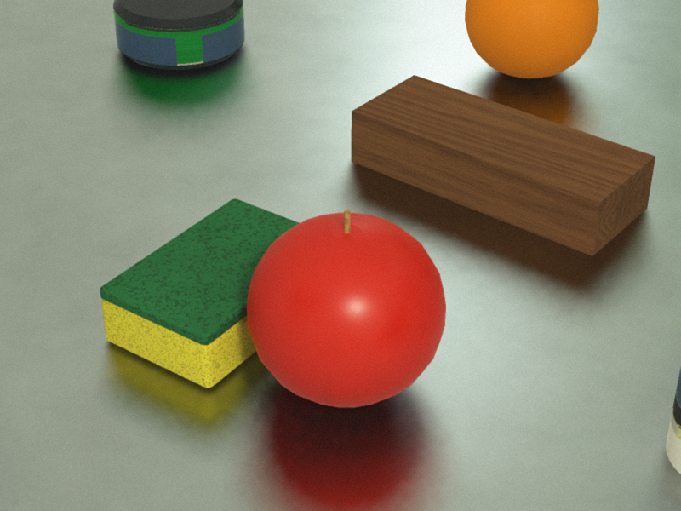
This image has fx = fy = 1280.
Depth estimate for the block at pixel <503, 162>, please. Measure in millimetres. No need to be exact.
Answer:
~663 millimetres
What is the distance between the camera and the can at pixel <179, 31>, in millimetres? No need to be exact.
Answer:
~808 millimetres
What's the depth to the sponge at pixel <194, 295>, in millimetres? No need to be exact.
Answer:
~566 millimetres
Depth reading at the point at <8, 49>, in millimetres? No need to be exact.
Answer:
~851 millimetres
